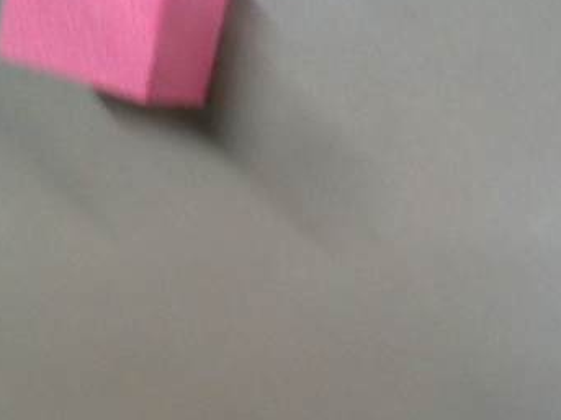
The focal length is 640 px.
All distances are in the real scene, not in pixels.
A straight line from the spot at (121, 58) to the spot at (381, 95) would be 0.107 m long.
The camera is separated from the spot at (58, 309) by 0.322 m.
The spot at (187, 257) lies at roughly 0.303 m from the camera.
Of the pair the spot at (121, 58) and the spot at (200, 296), the one farther out is the spot at (200, 296).
The range from the camera to the spot at (228, 286) is 0.301 m.
The Euclidean distance from the spot at (187, 257) to the spot at (228, 286) measures 0.024 m.
The spot at (327, 33) is at a depth of 0.274 m.
